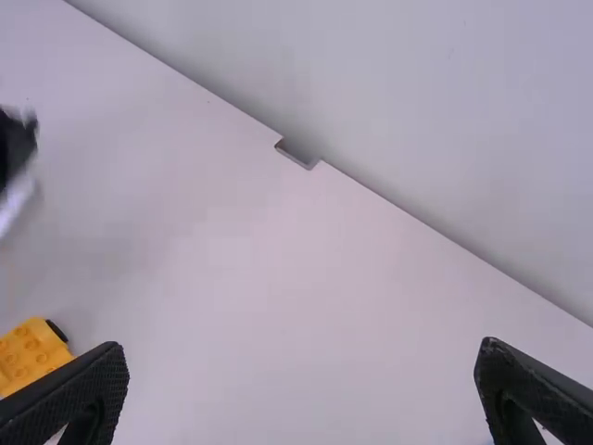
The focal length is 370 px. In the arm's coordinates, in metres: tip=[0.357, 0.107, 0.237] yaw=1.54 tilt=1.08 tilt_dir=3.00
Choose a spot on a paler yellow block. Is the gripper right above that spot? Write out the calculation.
Paler yellow block: at (31, 349)
Going straight down, the gripper lands at: (238, 443)
Error right in the picture ≈ -0.185 m
Error up in the picture ≈ 0.065 m
Picture right, in the arm's axes = (cos(yaw), sin(yaw)) = (cos(1.54), sin(1.54)) = (0.031, 1.000)
Picture up, in the arm's axes = (-sin(yaw), cos(yaw)) = (-1.000, 0.031)
Move = error right * picture right + error up * picture up = -0.185 * (0.031, 1.000) + 0.065 * (-1.000, 0.031) = (-0.071, -0.183) m
New position = tip + move = (0.357, 0.107) + (-0.071, -0.183) = (0.286, -0.076) m
Length of the move = sqrt((-0.071)^2 + (-0.183)^2) = 0.196 m
Lined up (within 0.02 m)? 0.196 >= 0.02, so no
